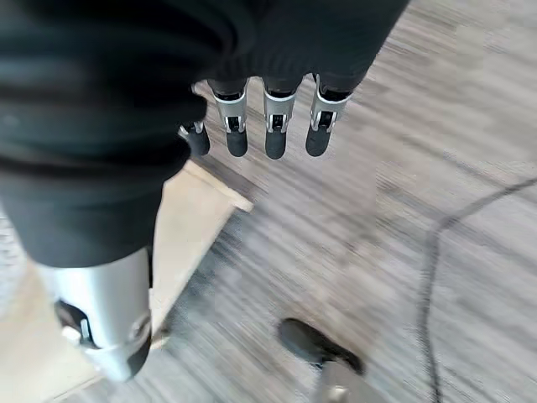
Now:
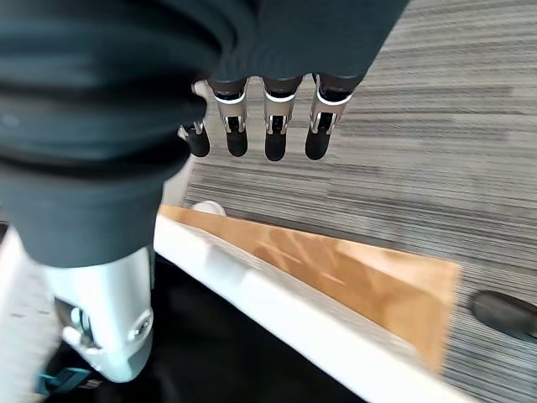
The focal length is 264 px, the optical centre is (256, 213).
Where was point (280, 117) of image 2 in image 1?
on the gripper
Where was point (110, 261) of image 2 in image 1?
on the gripper
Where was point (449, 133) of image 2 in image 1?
hidden
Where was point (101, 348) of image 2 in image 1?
on the gripper
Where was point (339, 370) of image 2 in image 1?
out of view
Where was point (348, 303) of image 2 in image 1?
hidden
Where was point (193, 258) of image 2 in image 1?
out of view
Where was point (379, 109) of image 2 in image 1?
hidden
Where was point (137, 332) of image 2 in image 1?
on the gripper
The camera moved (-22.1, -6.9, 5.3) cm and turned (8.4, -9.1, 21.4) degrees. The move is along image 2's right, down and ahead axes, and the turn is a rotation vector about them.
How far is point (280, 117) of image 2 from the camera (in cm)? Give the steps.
Same point in image 1: it moves with the camera, so can't triangulate
Depth ≈ 17.5 cm
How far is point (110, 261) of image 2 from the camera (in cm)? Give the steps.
Same point in image 1: it moves with the camera, so can't triangulate
Depth ≈ 5.7 cm
